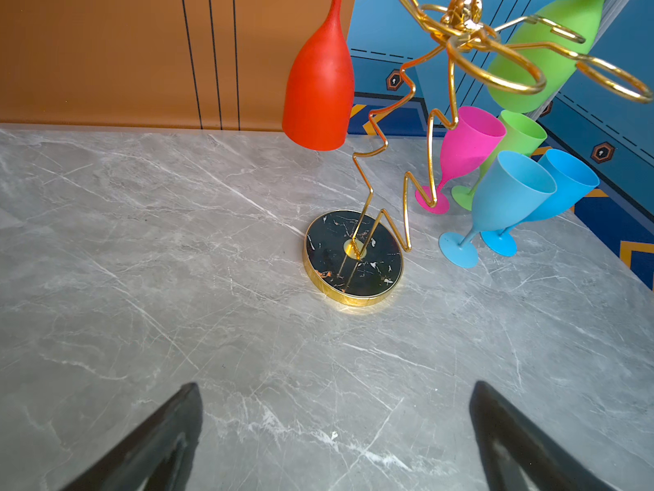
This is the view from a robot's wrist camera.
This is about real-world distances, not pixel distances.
line length the spot at pixel (560,128) to the spot at pixel (283,377): 90.3 cm
the spot at pixel (557,235) camera range: 57.8 cm
camera depth of the spot at pixel (257,172): 50.0 cm
sensor-to-spot at pixel (283,377) distance: 31.3 cm
